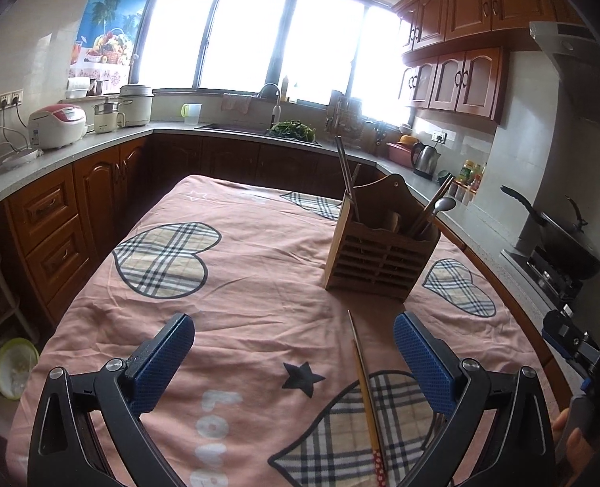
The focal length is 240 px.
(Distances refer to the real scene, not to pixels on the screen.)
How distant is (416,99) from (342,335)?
1796mm

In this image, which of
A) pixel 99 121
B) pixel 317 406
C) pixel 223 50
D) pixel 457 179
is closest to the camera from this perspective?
pixel 317 406

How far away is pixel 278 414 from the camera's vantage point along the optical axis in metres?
0.189

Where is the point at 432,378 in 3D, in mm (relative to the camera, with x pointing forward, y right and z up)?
(71, 49, -49)

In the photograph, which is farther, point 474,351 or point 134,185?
point 134,185

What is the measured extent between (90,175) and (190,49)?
5.326 feet

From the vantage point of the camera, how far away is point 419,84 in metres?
1.338

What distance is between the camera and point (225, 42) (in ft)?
5.027

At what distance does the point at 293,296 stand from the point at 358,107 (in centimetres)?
175.1

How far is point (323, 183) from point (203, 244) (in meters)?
1.190

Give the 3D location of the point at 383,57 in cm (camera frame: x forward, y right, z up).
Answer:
(166.2, 78.3, 170.0)

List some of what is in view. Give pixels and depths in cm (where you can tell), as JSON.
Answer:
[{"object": "pink cloth", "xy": [244, 301], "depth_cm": 30.8}, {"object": "wooden utensil holder", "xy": [379, 249], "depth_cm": 33.4}, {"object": "spoon", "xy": [442, 205], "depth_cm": 33.3}, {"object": "kettle", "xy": [424, 158], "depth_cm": 143.5}, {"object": "pan", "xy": [557, 229]}]

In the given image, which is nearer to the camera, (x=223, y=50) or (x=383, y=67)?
(x=223, y=50)

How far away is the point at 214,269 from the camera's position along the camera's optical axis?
34.4cm

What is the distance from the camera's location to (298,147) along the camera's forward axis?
1354 millimetres

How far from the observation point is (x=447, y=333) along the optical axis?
0.324m

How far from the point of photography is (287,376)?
227 mm

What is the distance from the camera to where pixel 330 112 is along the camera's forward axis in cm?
160.6
